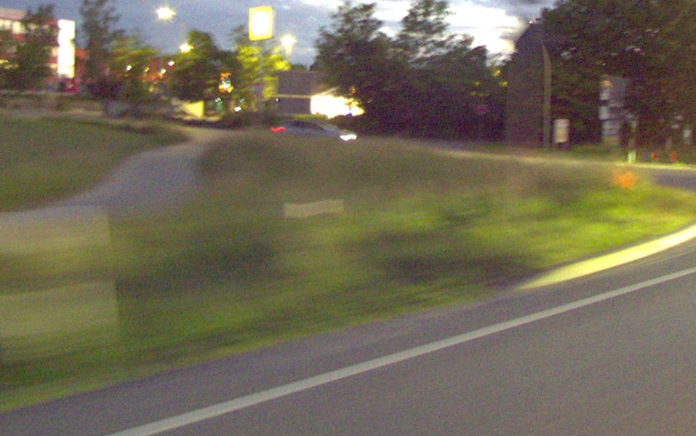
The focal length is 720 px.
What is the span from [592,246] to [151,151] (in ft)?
88.4

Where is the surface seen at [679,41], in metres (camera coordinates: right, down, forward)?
(22.91, -11.74, 49.65)

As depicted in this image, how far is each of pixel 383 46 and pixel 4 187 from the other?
4719cm

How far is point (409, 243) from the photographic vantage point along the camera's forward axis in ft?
29.8

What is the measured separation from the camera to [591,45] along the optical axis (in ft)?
159

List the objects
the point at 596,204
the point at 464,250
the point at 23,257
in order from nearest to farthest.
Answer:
the point at 23,257 → the point at 464,250 → the point at 596,204

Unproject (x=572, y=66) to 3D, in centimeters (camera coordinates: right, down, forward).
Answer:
(1543, -1005, 4946)

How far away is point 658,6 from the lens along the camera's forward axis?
50.0 meters

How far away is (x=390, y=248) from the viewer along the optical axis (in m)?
8.92

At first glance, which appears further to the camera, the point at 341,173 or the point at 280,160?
the point at 280,160

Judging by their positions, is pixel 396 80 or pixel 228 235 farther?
pixel 396 80

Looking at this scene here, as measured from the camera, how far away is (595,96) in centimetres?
5397

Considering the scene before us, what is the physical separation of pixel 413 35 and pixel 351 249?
59239mm

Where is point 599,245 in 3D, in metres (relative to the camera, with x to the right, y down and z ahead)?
(3.10, 0.31, 9.07)

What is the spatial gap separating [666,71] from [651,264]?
51.1 metres

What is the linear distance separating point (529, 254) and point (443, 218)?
3.51 m

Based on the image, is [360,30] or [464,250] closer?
[464,250]

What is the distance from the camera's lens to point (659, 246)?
9.98m

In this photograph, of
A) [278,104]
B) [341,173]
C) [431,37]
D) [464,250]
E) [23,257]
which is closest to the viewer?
[23,257]

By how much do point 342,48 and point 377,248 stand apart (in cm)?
5431

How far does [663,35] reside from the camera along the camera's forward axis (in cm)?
4914

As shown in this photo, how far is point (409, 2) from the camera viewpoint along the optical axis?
63.7 meters

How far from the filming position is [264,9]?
5783cm
